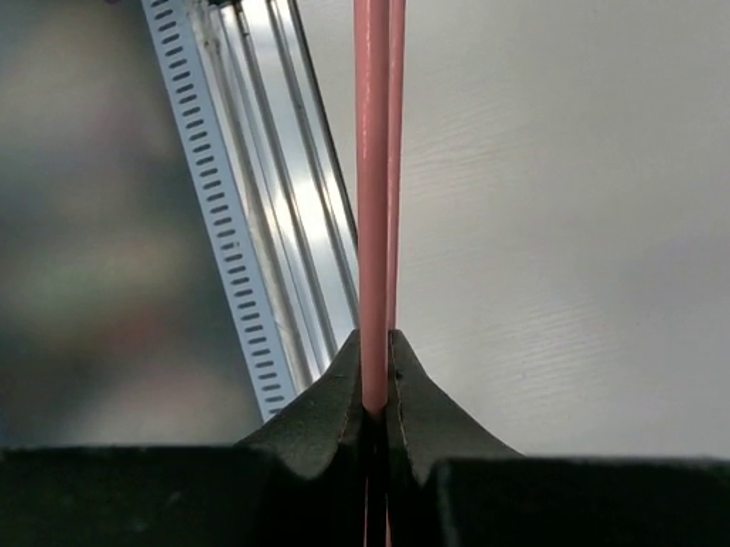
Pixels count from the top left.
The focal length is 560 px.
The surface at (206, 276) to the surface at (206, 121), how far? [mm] around 136 mm
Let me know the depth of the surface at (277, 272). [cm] around 48.8 cm
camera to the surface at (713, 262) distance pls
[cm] around 39.0 cm
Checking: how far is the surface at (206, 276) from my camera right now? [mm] around 509 mm
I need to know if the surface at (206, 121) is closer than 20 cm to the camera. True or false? false
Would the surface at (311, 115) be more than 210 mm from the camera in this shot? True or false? true
